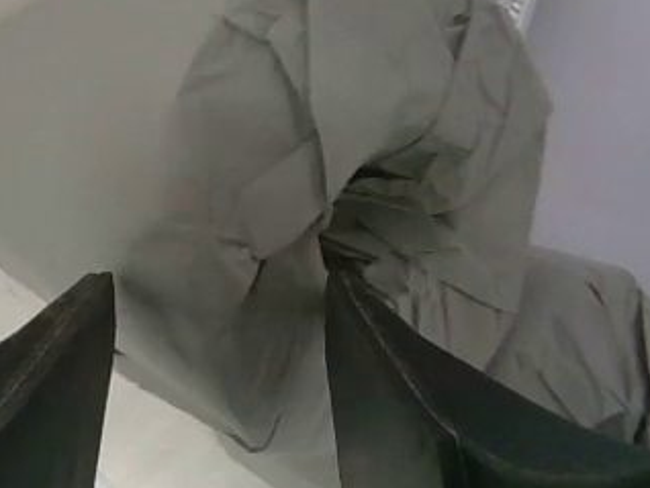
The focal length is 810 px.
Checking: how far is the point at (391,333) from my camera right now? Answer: I'd say 11.1 cm.
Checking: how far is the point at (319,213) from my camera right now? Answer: I'd say 14.3 cm.
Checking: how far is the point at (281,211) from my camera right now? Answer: I'd say 13.9 cm.
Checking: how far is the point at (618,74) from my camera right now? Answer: I'd say 45.6 cm.
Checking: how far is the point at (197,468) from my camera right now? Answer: I'd say 28.8 cm.
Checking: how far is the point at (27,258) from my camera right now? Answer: I'd say 19.2 cm.
